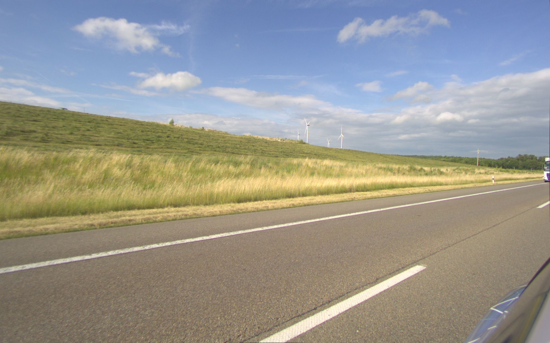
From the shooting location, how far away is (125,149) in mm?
31224

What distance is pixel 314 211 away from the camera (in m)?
10.6

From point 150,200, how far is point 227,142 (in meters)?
46.1

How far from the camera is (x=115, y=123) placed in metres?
52.8

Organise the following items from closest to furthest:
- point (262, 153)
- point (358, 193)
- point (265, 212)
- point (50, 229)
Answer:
1. point (50, 229)
2. point (265, 212)
3. point (358, 193)
4. point (262, 153)

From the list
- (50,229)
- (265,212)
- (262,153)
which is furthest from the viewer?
(262,153)

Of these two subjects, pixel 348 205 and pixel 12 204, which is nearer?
pixel 12 204

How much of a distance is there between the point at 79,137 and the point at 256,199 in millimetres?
28835

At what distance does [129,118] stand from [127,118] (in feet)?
2.14

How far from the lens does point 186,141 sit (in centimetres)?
4488

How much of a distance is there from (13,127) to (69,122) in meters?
13.0

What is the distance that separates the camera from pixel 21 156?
60.7 ft

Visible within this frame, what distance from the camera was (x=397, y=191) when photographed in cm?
2028

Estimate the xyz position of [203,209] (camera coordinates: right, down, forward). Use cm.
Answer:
(-251, 148, 1058)

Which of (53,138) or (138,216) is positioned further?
(53,138)

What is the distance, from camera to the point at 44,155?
2077 cm

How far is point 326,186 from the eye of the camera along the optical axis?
18.6 meters

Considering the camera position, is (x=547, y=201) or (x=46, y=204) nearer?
(x=46, y=204)

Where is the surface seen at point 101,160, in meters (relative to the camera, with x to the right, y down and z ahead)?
(-11.90, -0.50, 19.89)

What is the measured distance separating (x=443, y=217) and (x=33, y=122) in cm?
4819

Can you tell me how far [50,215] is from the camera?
924cm

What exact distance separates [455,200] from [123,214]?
51.0ft

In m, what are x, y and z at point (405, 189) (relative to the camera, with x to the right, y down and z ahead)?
(10.54, 1.65, 22.38)
